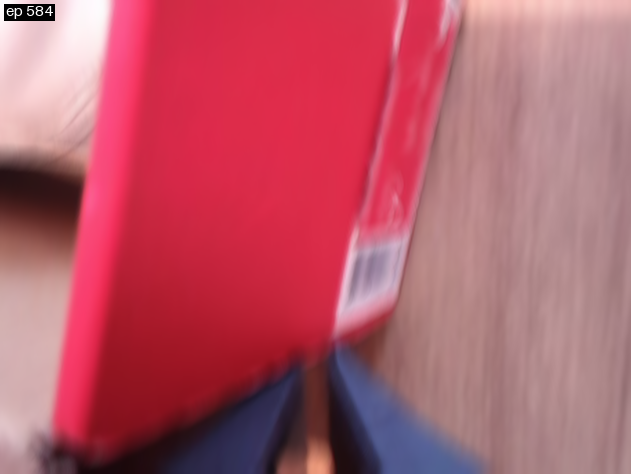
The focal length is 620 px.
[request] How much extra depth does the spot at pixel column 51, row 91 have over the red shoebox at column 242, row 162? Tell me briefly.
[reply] 4.2 cm more distance.
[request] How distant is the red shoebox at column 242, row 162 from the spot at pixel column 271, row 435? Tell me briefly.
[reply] Somewhere around 4.0 cm.
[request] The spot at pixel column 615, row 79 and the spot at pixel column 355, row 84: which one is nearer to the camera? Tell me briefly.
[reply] The spot at pixel column 355, row 84 sits closer.
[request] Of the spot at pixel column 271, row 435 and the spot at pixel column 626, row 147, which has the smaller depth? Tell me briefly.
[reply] The spot at pixel column 271, row 435, by the look of it.
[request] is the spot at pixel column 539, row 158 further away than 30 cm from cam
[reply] no
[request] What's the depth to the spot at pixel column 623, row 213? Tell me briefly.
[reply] It's roughly 13.3 cm from the lens.
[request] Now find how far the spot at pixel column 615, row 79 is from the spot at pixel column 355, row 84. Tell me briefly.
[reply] Just about 6.3 cm.
